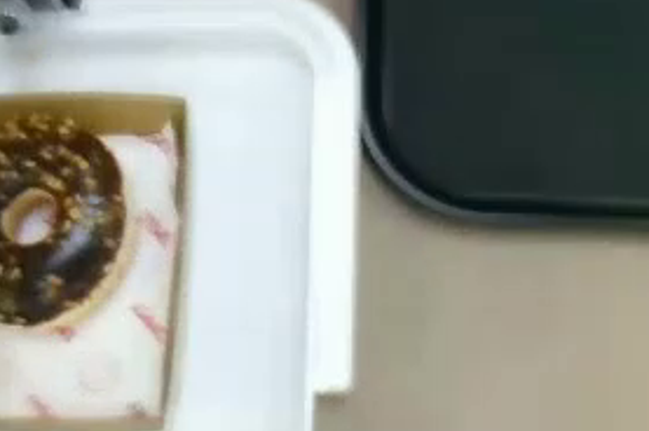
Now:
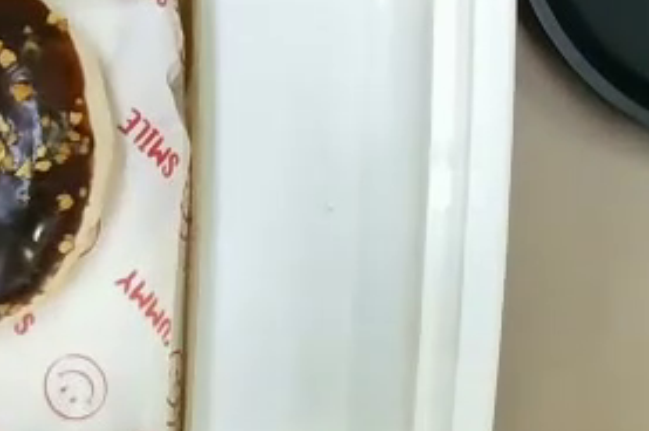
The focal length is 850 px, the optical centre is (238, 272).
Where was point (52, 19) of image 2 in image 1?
[107, 150]
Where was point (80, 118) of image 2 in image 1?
[121, 200]
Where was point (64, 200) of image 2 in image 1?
[109, 242]
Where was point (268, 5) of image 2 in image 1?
[224, 154]
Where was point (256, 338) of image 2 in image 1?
[212, 343]
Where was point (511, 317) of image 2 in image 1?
[366, 331]
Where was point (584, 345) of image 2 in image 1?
[412, 349]
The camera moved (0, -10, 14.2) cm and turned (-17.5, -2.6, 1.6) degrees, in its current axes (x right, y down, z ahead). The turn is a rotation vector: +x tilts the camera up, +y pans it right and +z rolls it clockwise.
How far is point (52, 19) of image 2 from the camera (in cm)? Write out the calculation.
Same point in image 1: (107, 150)
Lens distortion: too large to triangulate
Depth by eye ≈ 18.9 cm
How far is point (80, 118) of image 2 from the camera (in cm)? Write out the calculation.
Same point in image 1: (121, 200)
Lens distortion: small
Corrected for the turn = (121, 200) rotated by (17.5, 2.6, -1.6) degrees = (147, -73)
Parallax in y = -73 − 118 = -191 px
Pixels from centre = -73 − 272 = -345 px
Depth = (focal length × move down − pixels from centre × move ahead) ÷ parallax = (850 × (-10) − (-345) × 14.2) ÷ (-191) = (-8500 − (-4899)) ÷ (-191) = -3601 ÷ (-191) = 18.9 cm
